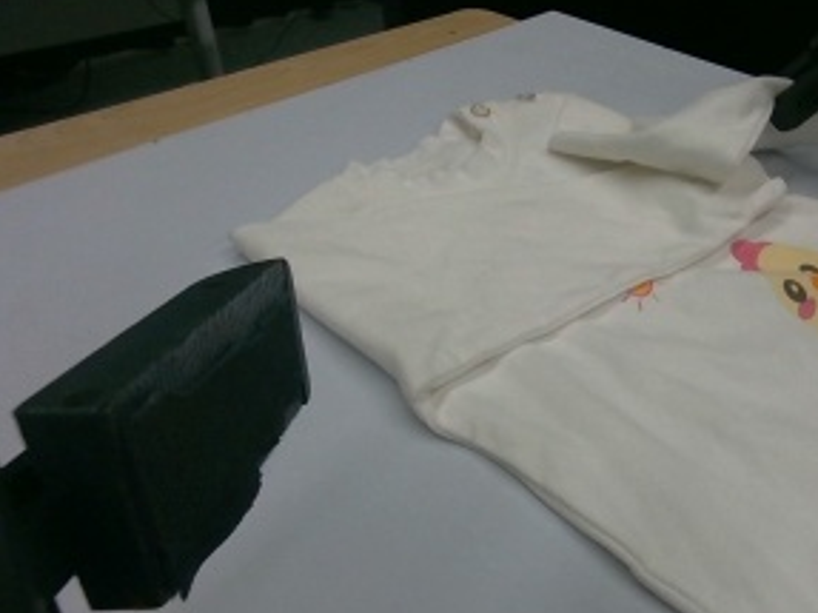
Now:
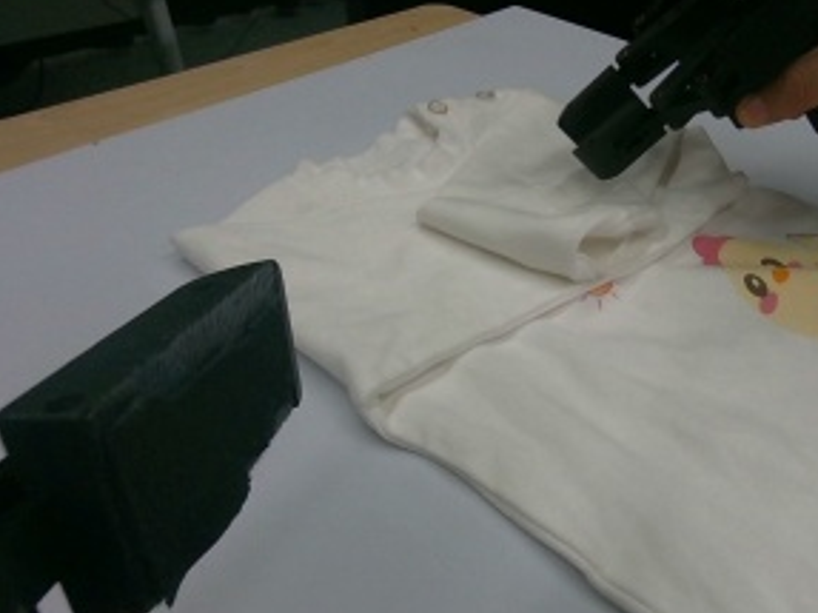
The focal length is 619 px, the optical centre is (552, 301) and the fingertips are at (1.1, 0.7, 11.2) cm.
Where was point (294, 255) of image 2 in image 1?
[345, 252]
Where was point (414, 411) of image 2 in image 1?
[463, 406]
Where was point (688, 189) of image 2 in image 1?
[726, 196]
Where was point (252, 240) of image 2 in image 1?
[304, 238]
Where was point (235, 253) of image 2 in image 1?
[289, 250]
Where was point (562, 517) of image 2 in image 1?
[608, 512]
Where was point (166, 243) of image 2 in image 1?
[224, 239]
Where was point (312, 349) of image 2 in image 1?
[363, 344]
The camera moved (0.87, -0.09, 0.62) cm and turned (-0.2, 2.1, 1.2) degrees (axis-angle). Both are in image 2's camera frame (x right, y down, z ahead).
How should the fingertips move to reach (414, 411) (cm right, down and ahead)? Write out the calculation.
In image 1: (463, 406)
Lens distortion: small
Corrected for the turn = (463, 406) rotated by (0.2, -2.1, -1.2) degrees = (442, 406)
Disparity in x = 442 − 414 = 28 px
Pixels from centre = 442 − 552 = -110 px
Depth = (focal length × move right − pixels from centre × move ahead) / disparity = (619 × 0.87 − (-110) × 0.62) / 28 = (538.53 − (-68.2)) / 28 = 606.73 / 28 = 21.7 cm
Right of the camera = (x − centre x) × depth / focal length = (414 − 552) × 21.7 / 619 = -4.8 cm
Down from the camera = (y − centre y) × depth / focal length = (411 − 301) × 21.7 / 619 = 3.9 cm
Offset = (right, down, depth) − fingertips = (-4.8, 3.9, 21.7) − (1.1, 0.7, 11.2) = (-5.9, 3.2, 10.5) cm
Between the fingers? no
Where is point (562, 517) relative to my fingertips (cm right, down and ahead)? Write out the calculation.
In image 1: (608, 512)
Lens distortion: small
Corrected for the turn = (608, 512) rotated by (0.2, -2.1, -1.2) degrees = (590, 508)
Disparity in x = 590 − 562 = 28 px
Pixels from centre = 590 − 552 = 38 px
Depth = (focal length × move right − pixels from centre × move ahead) / disparity = (619 × 0.87 − 38 × 0.62) / 28 = (538.53 − 23.56) / 28 = 514.97 / 28 = 18.4 cm
Right of the camera = (x − centre x) × depth / focal length = (562 − 552) × 18.4 / 619 = 0.3 cm
Down from the camera = (y − centre y) × depth / focal length = (517 − 301) × 18.4 / 619 = 6.4 cm
Offset = (right, down, depth) − fingertips = (0.3, 6.4, 18.4) − (1.1, 0.7, 11.2) = (-0.8, 5.7, 7.2) cm
Between the fingers? no
